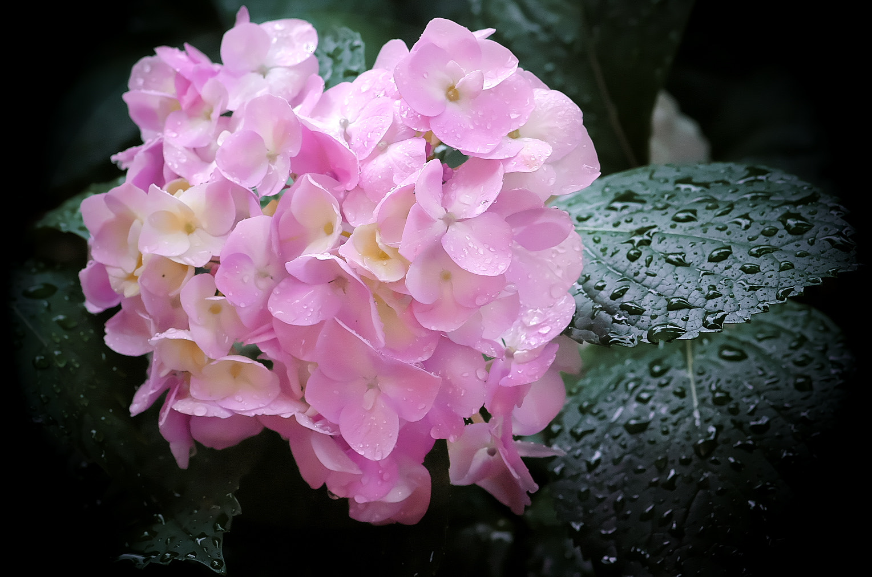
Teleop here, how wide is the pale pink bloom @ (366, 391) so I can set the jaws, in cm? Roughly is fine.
3 centimetres
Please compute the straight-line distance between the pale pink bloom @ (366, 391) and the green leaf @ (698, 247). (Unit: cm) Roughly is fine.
12 centimetres
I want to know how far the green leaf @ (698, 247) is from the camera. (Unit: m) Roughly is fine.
0.25 metres
